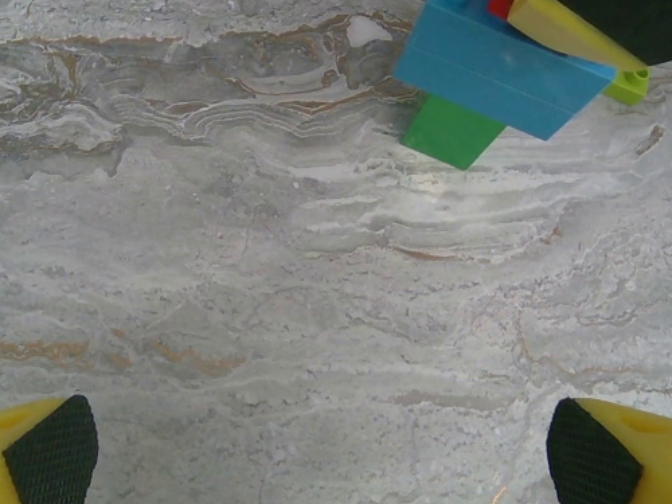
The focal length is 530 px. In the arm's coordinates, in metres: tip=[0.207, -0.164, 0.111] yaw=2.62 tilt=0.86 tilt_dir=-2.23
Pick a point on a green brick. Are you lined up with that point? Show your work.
Green brick: at (448, 133)
Going straight down, the gripper lands at: (275, 439)
Error right in the picture ≈ 0.066 m
Error up in the picture ≈ 0.116 m
Picture right, in the arm's axes = (cos(yaw), sin(yaw)) = (cos(2.62), sin(2.62)) = (-0.867, 0.498)
Picture up, in the arm's axes = (-sin(yaw), cos(yaw)) = (-0.498, -0.867)
Move = error right · picture right + error up · picture up = 0.066 · (-0.867, 0.498) + 0.116 · (-0.498, -0.867) = (-0.115, -0.068) m
Target = tip + move = (0.207, -0.164) + (-0.115, -0.068) = (0.092, -0.232) m
Distance to move = √((-0.115)² + (-0.068)²) = 0.134 m
Lined up (within 0.02 m)? 0.134 ≥ 0.02, so no
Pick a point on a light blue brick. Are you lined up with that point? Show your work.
Light blue brick: at (465, 57)
Going straight down, the gripper lands at: (275, 439)
Error right in the picture ≈ 0.053 m
Error up in the picture ≈ 0.116 m
Picture right, in the arm's axes = (cos(yaw), sin(yaw)) = (cos(2.62), sin(2.62)) = (-0.867, 0.498)
Picture up, in the arm's axes = (-sin(yaw), cos(yaw)) = (-0.498, -0.867)
Move = error right · picture right + error up · picture up = 0.053 · (-0.867, 0.498) + 0.116 · (-0.498, -0.867) = (-0.104, -0.074) m
Target = tip + move = (0.207, -0.164) + (-0.104, -0.074) = (0.103, -0.238) m
Distance to move = √((-0.104)² + (-0.074)²) = 0.128 m
Lined up (within 0.02 m)? 0.128 ≥ 0.02, so no
